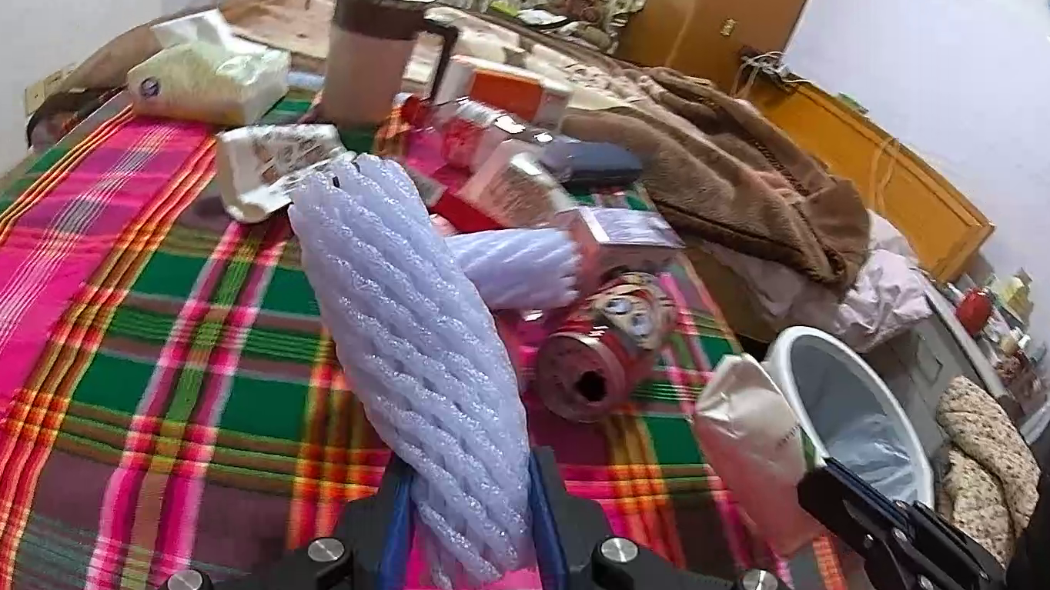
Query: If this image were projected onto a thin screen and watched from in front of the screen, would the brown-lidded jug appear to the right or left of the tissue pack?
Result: right
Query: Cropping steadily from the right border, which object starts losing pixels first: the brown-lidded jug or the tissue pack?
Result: the brown-lidded jug
